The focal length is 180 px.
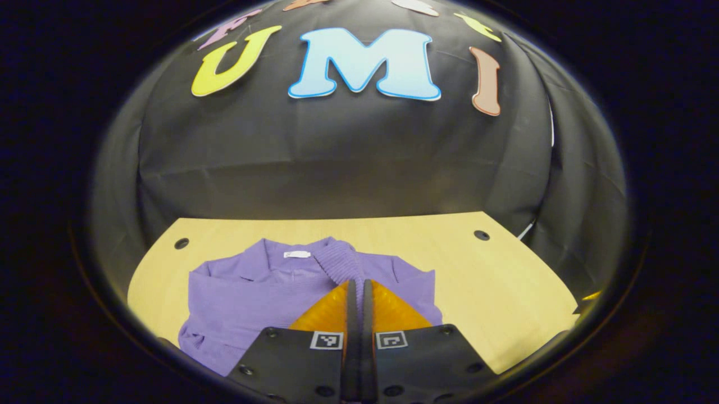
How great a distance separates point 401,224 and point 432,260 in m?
0.166

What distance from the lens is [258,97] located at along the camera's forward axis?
347 mm

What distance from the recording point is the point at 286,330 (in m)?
0.064

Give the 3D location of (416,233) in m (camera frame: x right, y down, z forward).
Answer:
(0.158, 0.082, 0.470)

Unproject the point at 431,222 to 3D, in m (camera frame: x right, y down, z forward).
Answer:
(0.224, 0.055, 0.519)

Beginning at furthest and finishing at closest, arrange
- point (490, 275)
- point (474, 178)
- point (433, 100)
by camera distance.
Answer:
point (474, 178)
point (433, 100)
point (490, 275)

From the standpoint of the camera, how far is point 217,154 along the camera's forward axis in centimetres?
40.0

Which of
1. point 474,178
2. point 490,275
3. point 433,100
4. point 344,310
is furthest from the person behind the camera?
point 474,178

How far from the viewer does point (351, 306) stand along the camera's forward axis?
0.097 m

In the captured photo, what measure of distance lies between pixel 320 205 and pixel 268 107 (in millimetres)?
354

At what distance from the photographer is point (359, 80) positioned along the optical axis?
0.344 meters

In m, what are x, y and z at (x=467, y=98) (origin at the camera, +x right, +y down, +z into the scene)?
(0.327, -0.370, 0.371)

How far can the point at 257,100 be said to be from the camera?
13.80 inches

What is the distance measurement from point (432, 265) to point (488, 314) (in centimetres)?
18.6

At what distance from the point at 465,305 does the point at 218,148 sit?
29.91 inches

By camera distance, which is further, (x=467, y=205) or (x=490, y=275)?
(x=467, y=205)

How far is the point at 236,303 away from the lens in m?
0.221

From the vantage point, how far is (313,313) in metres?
0.089

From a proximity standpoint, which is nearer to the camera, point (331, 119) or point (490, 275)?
point (490, 275)

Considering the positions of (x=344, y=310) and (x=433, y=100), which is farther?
(x=433, y=100)

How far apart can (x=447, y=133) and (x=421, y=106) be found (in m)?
0.116

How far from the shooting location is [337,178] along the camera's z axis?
0.476 m

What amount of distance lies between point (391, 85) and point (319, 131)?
231 mm
